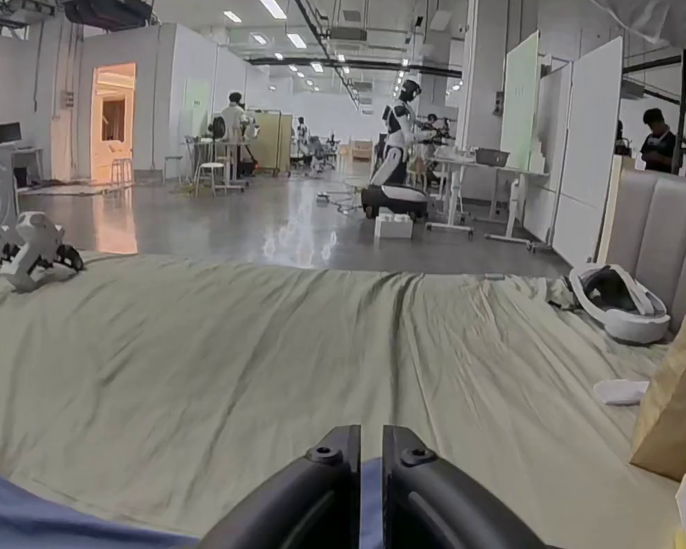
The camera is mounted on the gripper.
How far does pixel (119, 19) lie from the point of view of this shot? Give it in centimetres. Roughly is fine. 529 centimetres
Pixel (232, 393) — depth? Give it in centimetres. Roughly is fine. 50 centimetres
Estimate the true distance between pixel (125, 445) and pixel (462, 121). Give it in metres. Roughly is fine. 5.98 metres
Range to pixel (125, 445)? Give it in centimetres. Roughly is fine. 38 centimetres
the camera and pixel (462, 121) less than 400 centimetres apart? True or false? False
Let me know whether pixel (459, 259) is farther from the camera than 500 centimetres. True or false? False
